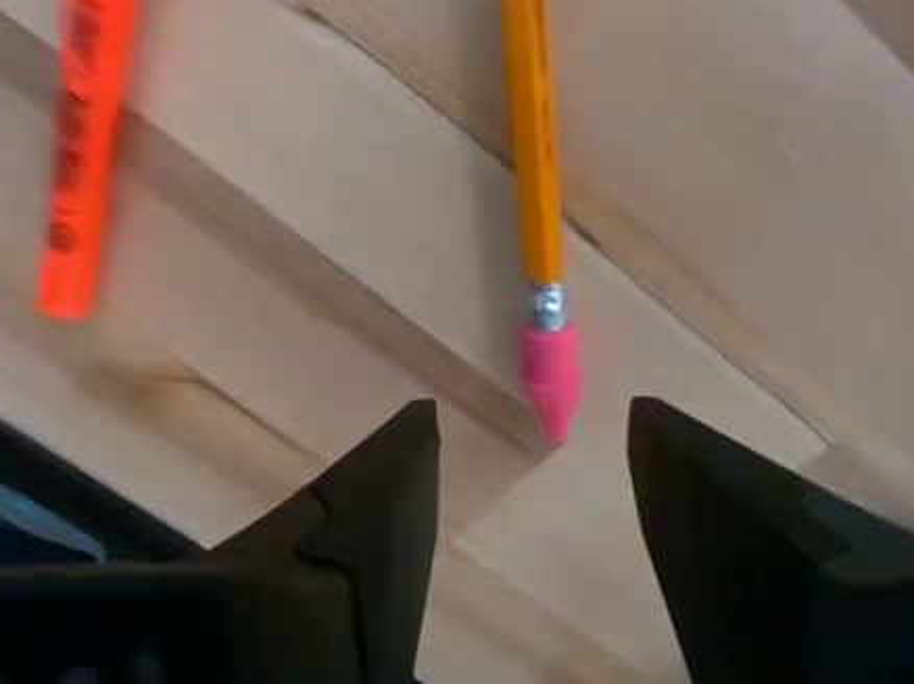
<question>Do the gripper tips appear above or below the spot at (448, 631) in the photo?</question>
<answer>In the photo, the gripper tips are above the spot at (448, 631).</answer>
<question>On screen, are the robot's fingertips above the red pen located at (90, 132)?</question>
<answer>No.</answer>
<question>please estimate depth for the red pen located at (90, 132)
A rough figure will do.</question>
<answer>0.12 meters, roughly.</answer>
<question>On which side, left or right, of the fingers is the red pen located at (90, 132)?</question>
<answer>I'm going with left.</answer>
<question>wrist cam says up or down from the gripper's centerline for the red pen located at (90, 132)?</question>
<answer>The answer is up.</answer>
